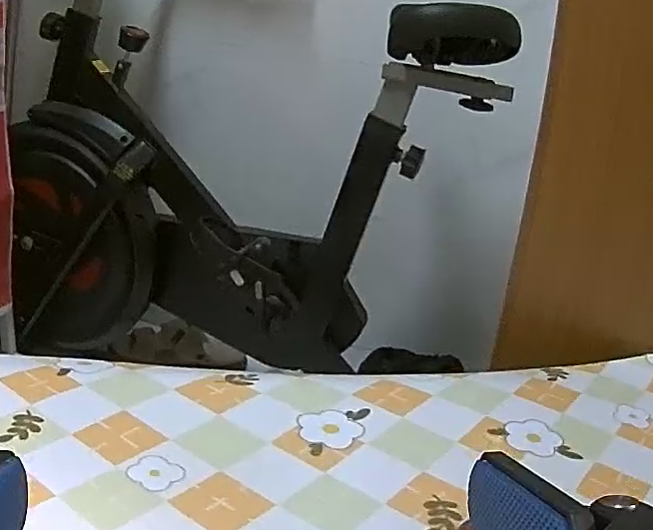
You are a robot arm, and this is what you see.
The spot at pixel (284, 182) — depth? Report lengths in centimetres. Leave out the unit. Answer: 151.4
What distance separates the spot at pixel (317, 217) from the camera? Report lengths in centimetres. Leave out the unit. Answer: 151.6
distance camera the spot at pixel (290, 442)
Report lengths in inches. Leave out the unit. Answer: 23.1
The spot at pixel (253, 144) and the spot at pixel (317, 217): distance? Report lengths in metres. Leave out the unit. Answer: 0.198
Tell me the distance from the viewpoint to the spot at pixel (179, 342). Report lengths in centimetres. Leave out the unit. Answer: 152.3
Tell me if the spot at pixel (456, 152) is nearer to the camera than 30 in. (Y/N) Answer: N
